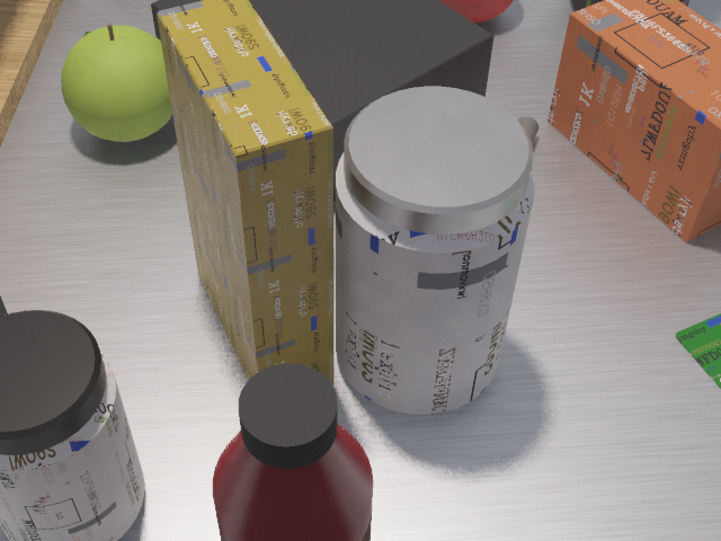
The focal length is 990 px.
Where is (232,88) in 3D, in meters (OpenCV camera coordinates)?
(-0.049, -0.070, 0.378)

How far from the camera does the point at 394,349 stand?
43.9cm

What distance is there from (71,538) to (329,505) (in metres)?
0.149

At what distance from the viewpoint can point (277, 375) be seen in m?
0.305

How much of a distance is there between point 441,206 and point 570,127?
0.260 metres

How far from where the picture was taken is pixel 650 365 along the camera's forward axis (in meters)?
0.502

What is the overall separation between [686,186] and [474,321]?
0.183 m

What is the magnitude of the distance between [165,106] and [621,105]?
0.262m

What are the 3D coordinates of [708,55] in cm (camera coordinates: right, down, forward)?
(18.8, -11.6, 54.0)

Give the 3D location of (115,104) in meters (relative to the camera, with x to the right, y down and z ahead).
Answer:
(-0.140, -0.095, 0.561)

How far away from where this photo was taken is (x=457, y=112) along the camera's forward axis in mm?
411

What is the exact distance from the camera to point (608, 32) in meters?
0.552

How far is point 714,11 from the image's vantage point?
0.706 meters

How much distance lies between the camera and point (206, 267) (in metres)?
0.502

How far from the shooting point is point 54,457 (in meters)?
0.365

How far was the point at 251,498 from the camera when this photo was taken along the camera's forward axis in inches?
12.25

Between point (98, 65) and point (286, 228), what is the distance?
0.742ft
